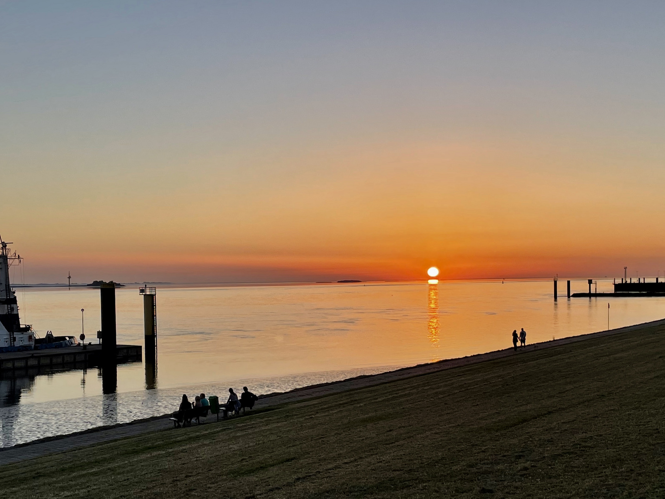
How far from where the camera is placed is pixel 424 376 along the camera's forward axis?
34.8 metres

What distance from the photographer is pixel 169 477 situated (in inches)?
584

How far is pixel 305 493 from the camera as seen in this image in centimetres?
1203

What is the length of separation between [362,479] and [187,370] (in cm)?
4718

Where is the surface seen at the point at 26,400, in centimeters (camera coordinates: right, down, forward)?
(-2074, 1023, 4349)

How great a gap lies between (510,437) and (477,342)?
6122 centimetres

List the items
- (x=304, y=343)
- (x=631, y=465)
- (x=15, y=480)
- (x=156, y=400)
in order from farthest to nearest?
(x=304, y=343) → (x=156, y=400) → (x=15, y=480) → (x=631, y=465)

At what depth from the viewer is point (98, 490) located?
1445 cm

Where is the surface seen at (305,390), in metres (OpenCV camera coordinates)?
(-1.55, 8.19, 36.72)

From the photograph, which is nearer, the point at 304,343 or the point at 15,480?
the point at 15,480

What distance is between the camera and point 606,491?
32.8 ft

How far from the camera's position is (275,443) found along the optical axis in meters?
17.8

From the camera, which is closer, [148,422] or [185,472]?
[185,472]

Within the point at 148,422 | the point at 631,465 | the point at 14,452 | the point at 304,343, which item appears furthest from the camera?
the point at 304,343

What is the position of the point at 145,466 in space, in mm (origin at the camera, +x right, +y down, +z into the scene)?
(-4846, 5626, 16543)

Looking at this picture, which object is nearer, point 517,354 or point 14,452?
point 14,452

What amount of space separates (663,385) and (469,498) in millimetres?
10194

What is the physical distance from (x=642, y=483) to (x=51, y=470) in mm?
15053

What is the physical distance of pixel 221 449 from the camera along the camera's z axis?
1788 cm

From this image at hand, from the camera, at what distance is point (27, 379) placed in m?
53.8

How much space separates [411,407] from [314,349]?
5034cm

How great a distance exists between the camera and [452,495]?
10.8m

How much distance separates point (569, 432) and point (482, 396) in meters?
8.22
